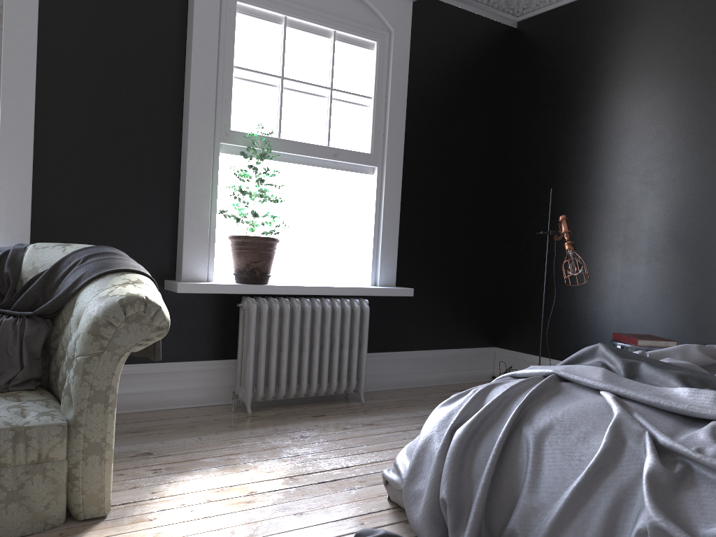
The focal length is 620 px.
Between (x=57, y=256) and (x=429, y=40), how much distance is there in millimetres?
3765

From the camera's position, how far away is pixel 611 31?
5186 millimetres

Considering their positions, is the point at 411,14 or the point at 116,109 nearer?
the point at 116,109

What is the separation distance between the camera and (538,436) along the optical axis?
2295mm

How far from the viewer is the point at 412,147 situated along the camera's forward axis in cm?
546

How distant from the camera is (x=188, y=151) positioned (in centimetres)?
423

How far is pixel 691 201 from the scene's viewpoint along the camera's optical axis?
459 centimetres

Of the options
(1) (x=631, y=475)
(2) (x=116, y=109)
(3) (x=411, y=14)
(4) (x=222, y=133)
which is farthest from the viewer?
(3) (x=411, y=14)

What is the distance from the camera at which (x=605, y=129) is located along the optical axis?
5206 mm

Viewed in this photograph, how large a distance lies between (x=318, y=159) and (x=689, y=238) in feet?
9.37

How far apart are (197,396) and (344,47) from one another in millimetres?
2919

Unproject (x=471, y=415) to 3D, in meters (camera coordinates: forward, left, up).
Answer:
(2.60, -0.48, -0.56)

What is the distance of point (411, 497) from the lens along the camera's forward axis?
2479 mm

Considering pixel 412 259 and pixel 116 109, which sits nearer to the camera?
pixel 116 109

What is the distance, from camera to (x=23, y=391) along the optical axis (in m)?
2.82

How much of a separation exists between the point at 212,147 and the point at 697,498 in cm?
357

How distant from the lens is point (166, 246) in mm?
4331

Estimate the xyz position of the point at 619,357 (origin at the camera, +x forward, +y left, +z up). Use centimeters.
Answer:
(272, -115, -34)

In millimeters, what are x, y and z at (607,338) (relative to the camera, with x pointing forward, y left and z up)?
(5139, -2072, -480)

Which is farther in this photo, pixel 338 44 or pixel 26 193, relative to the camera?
pixel 338 44

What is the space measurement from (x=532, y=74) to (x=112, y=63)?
3.78 m

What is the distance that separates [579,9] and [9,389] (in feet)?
17.3

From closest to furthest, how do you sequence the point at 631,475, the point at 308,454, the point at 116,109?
the point at 631,475 → the point at 308,454 → the point at 116,109
